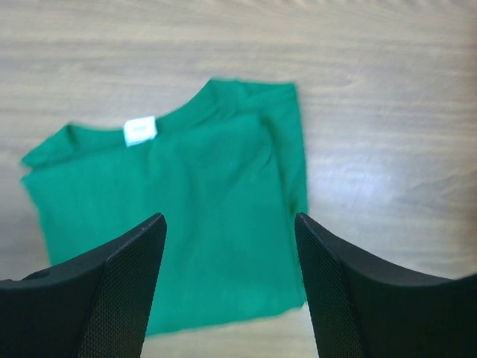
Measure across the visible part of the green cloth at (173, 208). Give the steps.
Actual size: about 25.7 cm
Endpoints: (41, 230), (307, 186)
Size in pixels = sqrt((307 - 41)^2 + (230 - 186)^2) = 270 px
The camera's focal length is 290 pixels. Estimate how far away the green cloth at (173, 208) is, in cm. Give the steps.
Depth = focal length * actual size / size in pixels = 290 * 25.7 / 270 = 27.6 cm
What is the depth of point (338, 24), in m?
0.27
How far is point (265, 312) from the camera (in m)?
0.25
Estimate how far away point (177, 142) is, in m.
0.26
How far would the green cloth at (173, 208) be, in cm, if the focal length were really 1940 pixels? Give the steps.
Depth = focal length * actual size / size in pixels = 1940 * 25.7 / 270 = 184.7 cm
